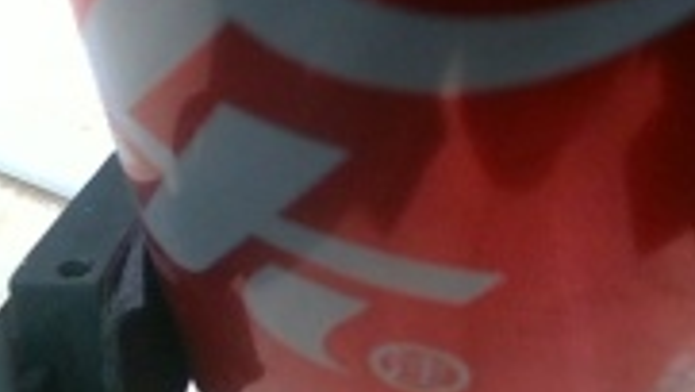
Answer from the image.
Depth check: is the spot at pixel x=124, y=347 in front of the spot at pixel x=44, y=197 from the camera's point of view? Answer yes or no.
Answer:
yes
From this vantage point, how far off is the spot at pixel x=9, y=17? Tell me briefly.
Answer:
Roughly 10.4 inches from the viewpoint.
How far does the spot at pixel x=17, y=167 lie from the point of view of this shot? Tell me briefly.
Answer:
Estimated at 8.8 inches.
So how far away from us is the spot at pixel x=13, y=74 in this picture? Tell me briefly.
Answer:
The camera is 9.7 inches from the spot at pixel x=13, y=74.
does the camera sit more than 1 inch from the spot at pixel x=63, y=251
Answer yes or no.
Answer:
yes
